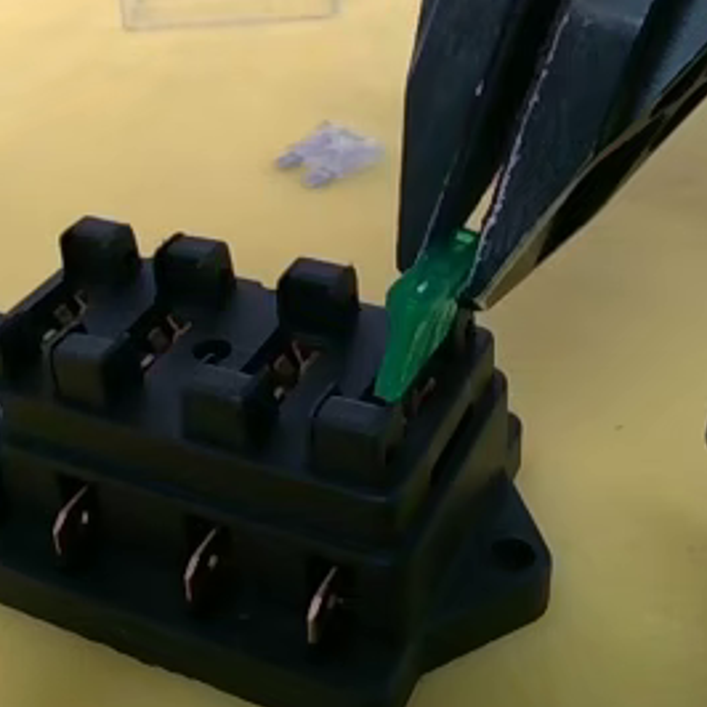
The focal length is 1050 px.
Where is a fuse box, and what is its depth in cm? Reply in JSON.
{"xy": [237, 477], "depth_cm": 11.9}
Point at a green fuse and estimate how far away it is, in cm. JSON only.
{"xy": [418, 320], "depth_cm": 11.3}
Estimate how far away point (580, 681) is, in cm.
11.7
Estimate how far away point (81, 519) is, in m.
0.13
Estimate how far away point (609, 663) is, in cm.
11.9
